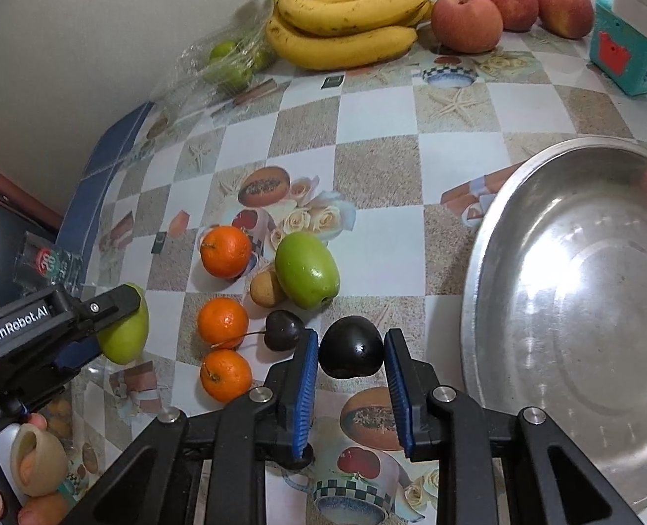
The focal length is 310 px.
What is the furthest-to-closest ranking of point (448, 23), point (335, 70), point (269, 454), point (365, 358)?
point (335, 70), point (448, 23), point (365, 358), point (269, 454)

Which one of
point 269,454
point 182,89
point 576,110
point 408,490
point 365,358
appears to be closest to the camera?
point 269,454

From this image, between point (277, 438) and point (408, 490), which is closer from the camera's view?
point (277, 438)

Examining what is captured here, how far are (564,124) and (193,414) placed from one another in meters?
0.370

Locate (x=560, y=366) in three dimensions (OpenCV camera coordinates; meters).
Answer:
(0.132, 0.060, 0.125)

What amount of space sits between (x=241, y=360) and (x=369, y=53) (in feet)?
0.939

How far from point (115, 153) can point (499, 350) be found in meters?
0.625

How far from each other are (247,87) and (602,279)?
0.404 metres

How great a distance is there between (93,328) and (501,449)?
0.182m

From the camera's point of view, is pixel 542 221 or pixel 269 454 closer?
pixel 269 454

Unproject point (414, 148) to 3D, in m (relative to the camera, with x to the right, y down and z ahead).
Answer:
(0.065, -0.083, 0.203)

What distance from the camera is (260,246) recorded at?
229 mm

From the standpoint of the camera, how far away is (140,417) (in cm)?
22.5

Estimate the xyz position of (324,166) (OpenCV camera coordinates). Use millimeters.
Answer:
(0, -75, 229)

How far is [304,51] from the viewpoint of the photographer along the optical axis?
0.258 meters

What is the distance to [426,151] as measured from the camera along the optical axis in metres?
0.199

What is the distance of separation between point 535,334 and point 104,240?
1.568 feet

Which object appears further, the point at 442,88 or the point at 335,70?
the point at 335,70

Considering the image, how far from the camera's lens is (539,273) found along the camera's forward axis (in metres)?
0.145

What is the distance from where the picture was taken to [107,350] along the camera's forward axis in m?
0.146

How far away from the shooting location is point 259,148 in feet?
0.871

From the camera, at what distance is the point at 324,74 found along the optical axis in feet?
0.906

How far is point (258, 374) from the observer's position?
195 mm
